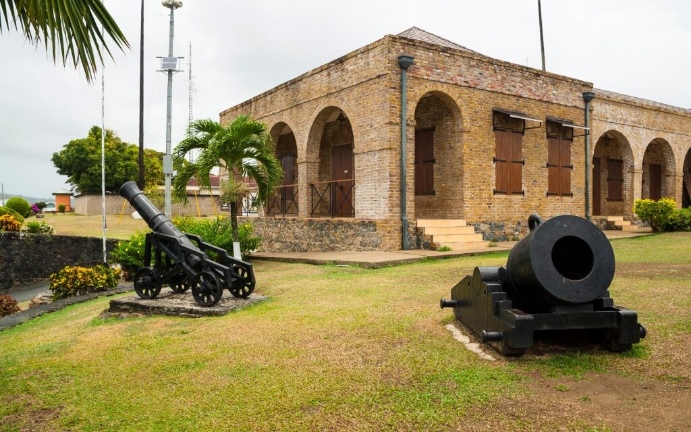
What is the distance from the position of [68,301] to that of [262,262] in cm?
446

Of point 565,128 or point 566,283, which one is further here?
point 565,128

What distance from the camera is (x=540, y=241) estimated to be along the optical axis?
3598 millimetres

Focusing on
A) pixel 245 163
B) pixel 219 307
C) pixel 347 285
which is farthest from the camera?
pixel 245 163

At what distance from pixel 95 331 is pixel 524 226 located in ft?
38.3

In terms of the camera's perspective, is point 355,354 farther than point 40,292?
No

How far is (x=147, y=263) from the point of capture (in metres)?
6.95

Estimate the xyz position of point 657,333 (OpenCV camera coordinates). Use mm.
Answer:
(2604, 977, 4277)

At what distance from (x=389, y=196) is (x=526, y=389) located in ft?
28.6

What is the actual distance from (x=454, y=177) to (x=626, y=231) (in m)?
7.35

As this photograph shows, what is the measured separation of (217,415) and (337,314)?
103 inches

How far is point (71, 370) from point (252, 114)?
14855 mm

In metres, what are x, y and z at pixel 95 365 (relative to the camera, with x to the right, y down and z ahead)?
(-2.03, 1.21, 4.16)

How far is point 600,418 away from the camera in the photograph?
9.35 ft

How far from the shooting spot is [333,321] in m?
5.21

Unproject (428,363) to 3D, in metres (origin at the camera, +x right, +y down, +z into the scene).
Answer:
(0.61, 1.09, 3.77)

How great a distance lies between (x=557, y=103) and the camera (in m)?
15.1

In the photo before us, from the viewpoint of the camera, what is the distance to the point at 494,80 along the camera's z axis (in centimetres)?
1365

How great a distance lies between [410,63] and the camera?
11.7m

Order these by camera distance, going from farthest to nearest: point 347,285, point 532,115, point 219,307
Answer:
point 532,115
point 347,285
point 219,307

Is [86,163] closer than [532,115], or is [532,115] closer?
[532,115]

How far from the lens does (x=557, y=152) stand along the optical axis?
15195mm

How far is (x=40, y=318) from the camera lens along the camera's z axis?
7.54 meters
